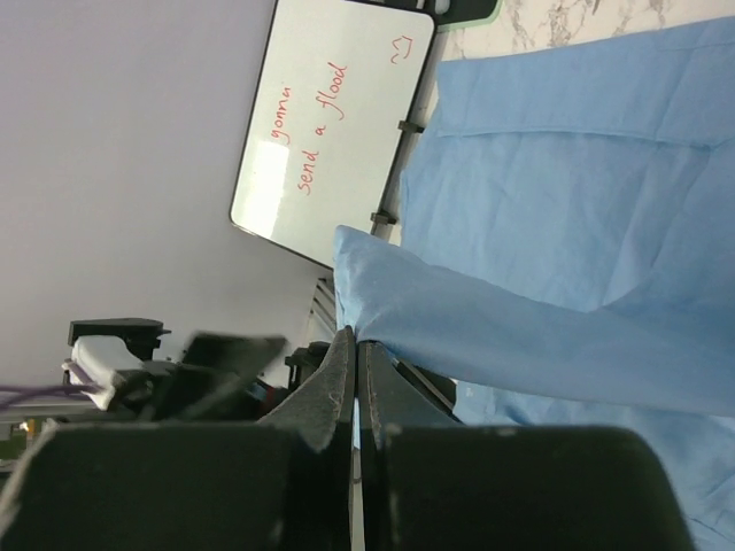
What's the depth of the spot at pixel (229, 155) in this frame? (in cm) About 81.3cm.
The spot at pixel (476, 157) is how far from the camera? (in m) About 0.561m.
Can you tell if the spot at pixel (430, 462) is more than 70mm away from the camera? No.
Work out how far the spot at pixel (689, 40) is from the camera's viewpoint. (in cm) About 35.0cm.
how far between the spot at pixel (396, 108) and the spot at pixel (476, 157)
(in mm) About 182mm.
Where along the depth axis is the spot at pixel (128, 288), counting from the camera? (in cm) About 81.6cm.
